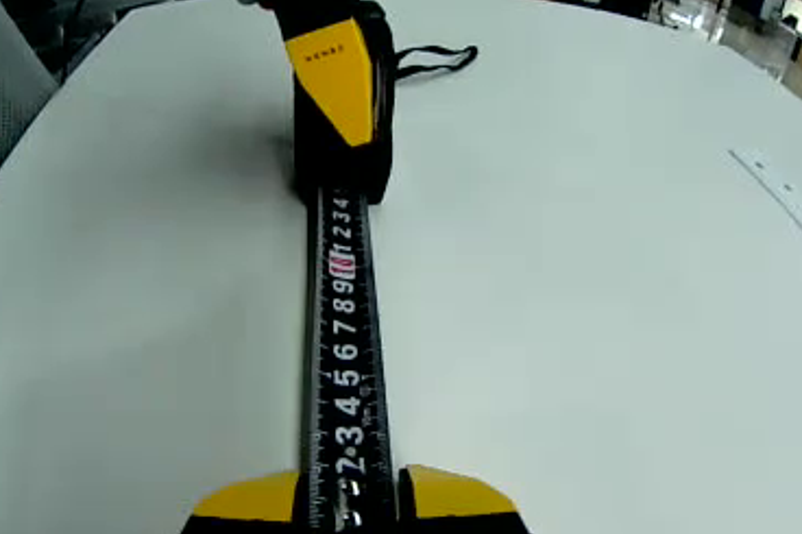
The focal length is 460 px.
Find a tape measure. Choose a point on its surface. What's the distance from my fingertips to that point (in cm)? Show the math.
Where the fingertips would meet: at (373, 465), depth ≈ 12.5 cm
Tape measure: at (347, 428), depth ≈ 12.3 cm
Forward = object depth - fingertip depth = 12.3 - 12.5 = -0.2 cm
Right of the fingertips ≈ -0.7 cm
Down from the fingertips ≈ -1.3 cm
Straight-line distance = √(forward² + right² + down²) = √((-0.2)² + (-0.7)² + (-1.3)²) = 1.5 cm
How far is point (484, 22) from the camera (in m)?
0.468
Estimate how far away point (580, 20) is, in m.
0.552
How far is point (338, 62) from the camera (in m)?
0.168
